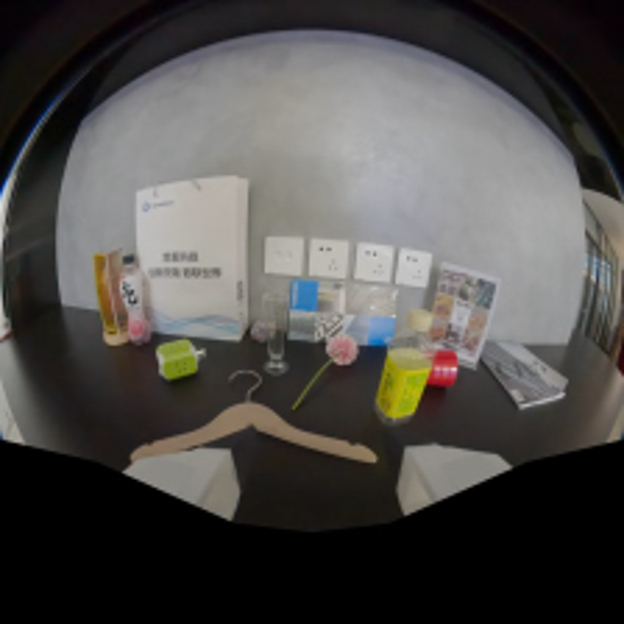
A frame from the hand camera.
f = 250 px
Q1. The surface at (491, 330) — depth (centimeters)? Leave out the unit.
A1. 57.6

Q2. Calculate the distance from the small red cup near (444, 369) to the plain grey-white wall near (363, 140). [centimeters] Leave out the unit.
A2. 50.3

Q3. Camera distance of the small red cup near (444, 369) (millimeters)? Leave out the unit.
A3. 379

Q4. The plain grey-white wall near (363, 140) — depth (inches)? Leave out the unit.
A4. 17.0

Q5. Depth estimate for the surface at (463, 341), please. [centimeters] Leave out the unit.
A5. 48.4

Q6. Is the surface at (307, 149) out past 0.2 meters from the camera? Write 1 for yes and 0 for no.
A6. 1

